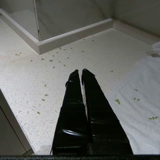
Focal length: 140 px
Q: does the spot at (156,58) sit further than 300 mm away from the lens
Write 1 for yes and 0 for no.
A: 1
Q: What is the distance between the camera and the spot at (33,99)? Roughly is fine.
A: About 383 mm
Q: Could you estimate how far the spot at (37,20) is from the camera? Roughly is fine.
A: About 473 mm
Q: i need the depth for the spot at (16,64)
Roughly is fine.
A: About 487 mm
